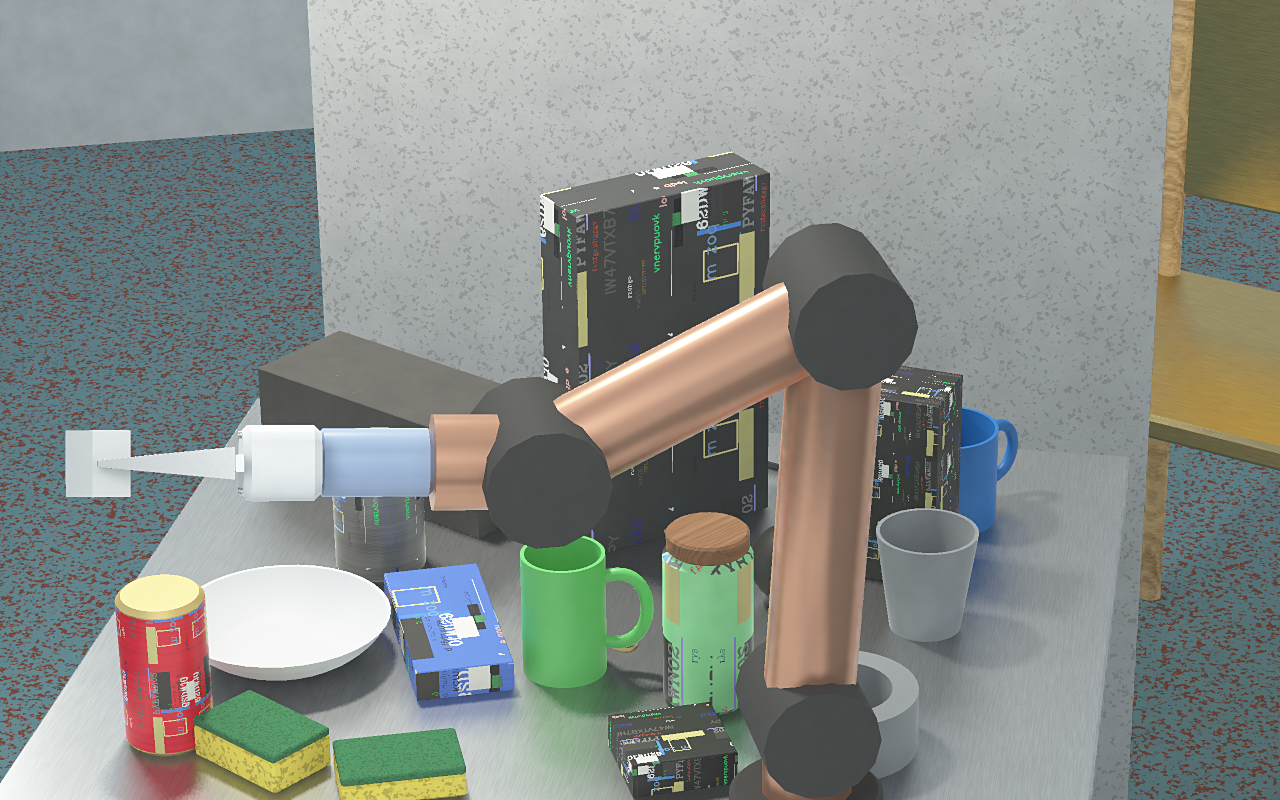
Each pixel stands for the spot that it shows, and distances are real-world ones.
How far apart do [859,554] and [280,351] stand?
3.00 meters

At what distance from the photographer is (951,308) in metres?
3.26

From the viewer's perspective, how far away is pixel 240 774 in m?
2.51

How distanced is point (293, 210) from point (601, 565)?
10.670 feet

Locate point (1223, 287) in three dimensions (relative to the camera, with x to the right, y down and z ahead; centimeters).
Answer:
(72.6, -14.0, 425.9)

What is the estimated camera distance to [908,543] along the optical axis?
2722 millimetres

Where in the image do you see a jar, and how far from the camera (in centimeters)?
[706, 609], 254.4 centimeters

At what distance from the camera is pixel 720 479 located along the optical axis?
9.417ft

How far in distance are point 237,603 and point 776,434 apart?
559mm

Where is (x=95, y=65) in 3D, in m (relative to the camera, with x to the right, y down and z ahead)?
(-0.958, -0.588, 6.021)

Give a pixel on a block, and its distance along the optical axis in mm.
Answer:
(87, 463), 2201 mm

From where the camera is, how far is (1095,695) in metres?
2.61

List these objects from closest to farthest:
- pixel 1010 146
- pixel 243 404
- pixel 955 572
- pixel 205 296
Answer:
1. pixel 955 572
2. pixel 1010 146
3. pixel 243 404
4. pixel 205 296

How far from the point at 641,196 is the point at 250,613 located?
0.46m

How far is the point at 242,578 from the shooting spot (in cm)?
273.4

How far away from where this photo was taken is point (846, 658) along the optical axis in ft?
7.74

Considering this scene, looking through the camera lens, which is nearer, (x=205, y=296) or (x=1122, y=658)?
(x=1122, y=658)

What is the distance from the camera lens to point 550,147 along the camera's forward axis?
3.26 m

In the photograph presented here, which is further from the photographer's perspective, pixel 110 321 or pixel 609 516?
pixel 110 321
